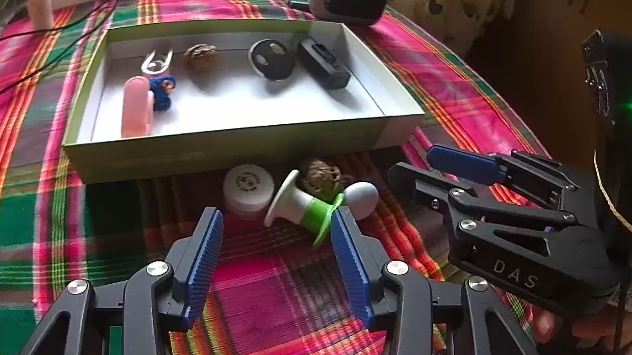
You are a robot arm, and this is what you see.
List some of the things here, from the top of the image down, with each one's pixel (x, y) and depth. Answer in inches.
- black round object: [270, 58], 9.3 in
- black rectangular device: [323, 65], 9.5 in
- blue toy: [161, 87], 7.5 in
- pink plastic object: [137, 114], 6.2 in
- white round container: [248, 189], 5.7 in
- green and white toy: [290, 203], 5.3 in

